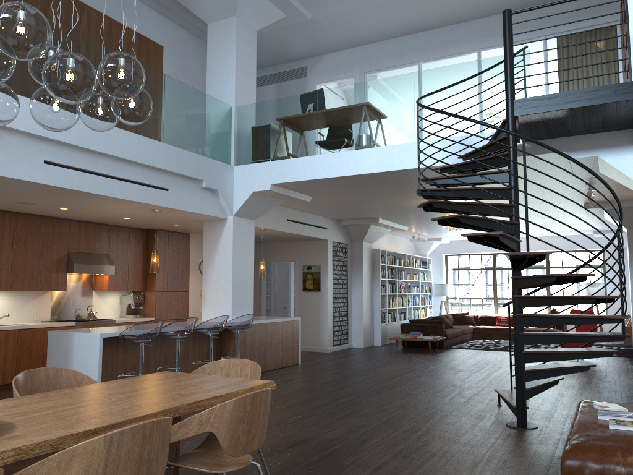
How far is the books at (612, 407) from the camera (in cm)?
413.5
